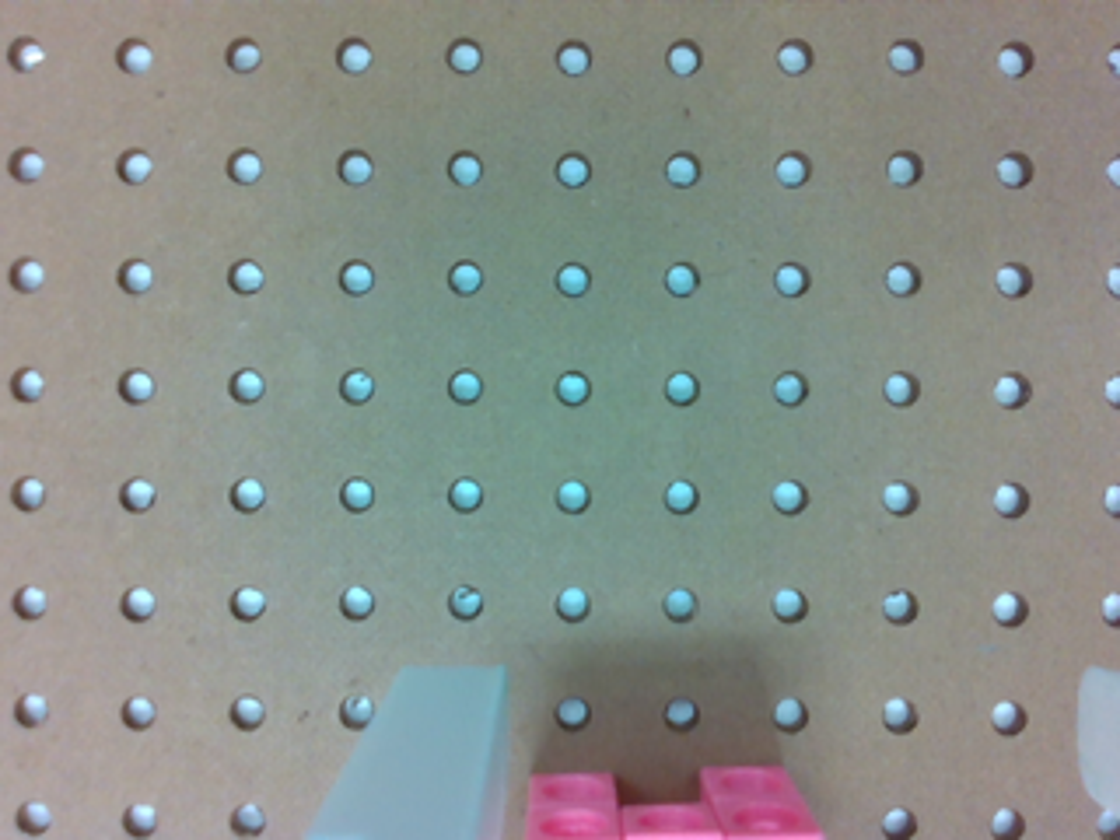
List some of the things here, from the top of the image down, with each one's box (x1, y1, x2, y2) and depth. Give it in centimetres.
1. pink toy brick: [700, 766, 826, 840], 22.7 cm
2. pink toy brick: [525, 774, 623, 840], 23.1 cm

